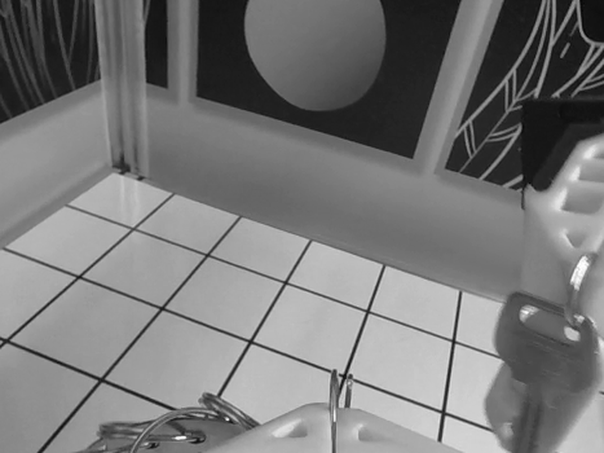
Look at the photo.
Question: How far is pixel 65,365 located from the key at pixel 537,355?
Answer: about 446 mm

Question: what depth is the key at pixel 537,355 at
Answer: about 117 mm

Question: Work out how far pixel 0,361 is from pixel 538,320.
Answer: about 477 mm

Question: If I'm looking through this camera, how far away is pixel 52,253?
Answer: about 578 mm

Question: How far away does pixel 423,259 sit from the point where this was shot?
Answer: about 719 mm

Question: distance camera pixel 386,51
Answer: about 603 mm

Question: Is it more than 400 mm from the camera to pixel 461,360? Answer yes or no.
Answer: yes

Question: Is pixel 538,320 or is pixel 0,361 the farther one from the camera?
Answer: pixel 0,361

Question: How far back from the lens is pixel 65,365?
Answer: about 461 mm

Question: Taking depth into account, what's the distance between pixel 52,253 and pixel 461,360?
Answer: about 464 mm

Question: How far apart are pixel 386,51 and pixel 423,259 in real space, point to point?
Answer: about 287 mm

